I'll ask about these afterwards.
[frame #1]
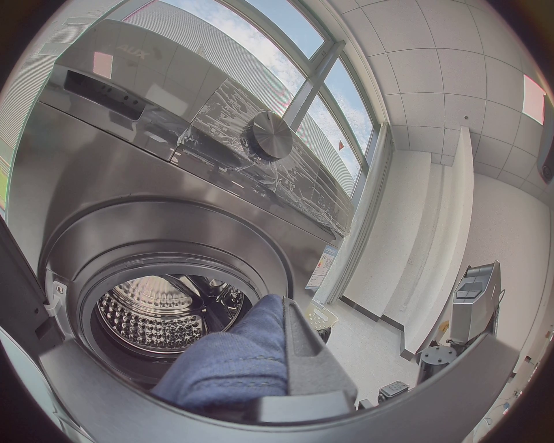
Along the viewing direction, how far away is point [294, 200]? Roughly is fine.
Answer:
21 cm
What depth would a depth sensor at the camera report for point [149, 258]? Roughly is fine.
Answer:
13 cm
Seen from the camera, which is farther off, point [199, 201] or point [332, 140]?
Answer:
point [332, 140]
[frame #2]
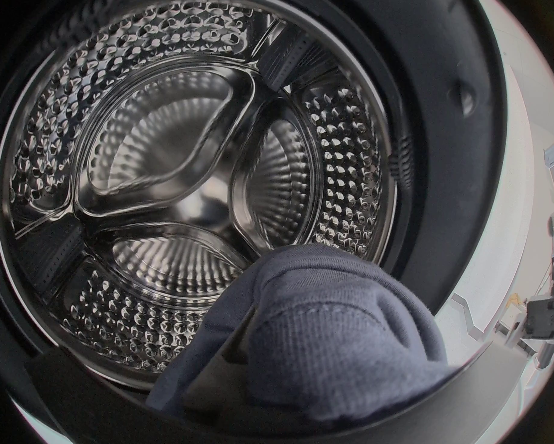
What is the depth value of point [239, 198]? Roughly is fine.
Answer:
27 cm
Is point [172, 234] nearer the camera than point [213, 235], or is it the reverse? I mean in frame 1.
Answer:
point [172, 234]
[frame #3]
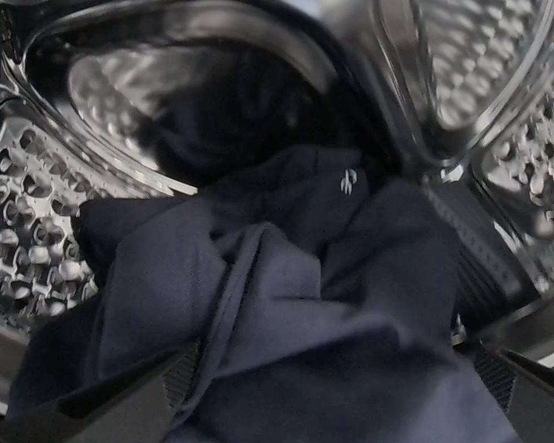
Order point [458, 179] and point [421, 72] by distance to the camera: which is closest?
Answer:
point [421, 72]
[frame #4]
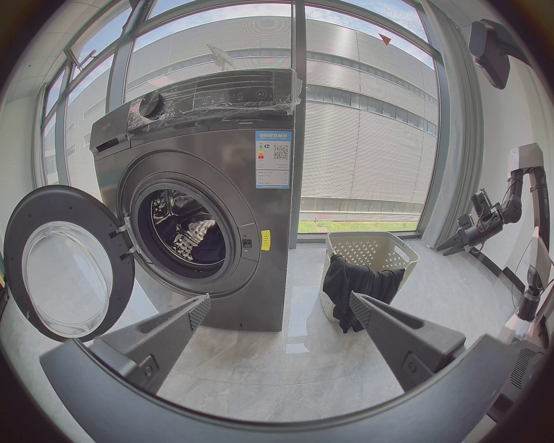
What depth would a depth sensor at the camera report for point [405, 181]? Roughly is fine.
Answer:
110 cm
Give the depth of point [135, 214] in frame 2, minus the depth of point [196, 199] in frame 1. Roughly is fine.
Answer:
6 cm
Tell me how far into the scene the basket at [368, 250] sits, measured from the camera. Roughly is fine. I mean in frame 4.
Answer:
69 cm
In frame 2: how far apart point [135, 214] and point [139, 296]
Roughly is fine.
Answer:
18 cm
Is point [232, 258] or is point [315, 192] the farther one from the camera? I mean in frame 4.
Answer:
point [315, 192]
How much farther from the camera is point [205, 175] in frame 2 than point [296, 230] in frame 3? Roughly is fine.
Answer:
4 cm
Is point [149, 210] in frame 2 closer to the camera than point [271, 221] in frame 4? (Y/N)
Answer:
Y
